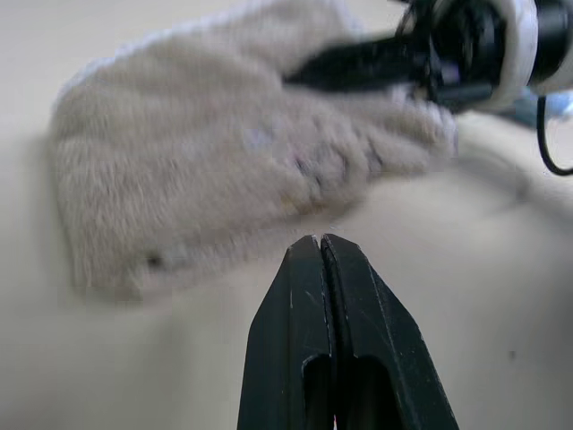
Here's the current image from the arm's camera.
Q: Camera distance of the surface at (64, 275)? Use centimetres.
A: about 13.3 centimetres
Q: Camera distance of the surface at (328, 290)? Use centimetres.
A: about 7.3 centimetres
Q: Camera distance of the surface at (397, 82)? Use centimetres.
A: about 17.7 centimetres
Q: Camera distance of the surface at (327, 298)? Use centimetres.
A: about 7.0 centimetres
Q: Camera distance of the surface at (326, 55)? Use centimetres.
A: about 18.1 centimetres
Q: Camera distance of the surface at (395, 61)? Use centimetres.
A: about 17.6 centimetres
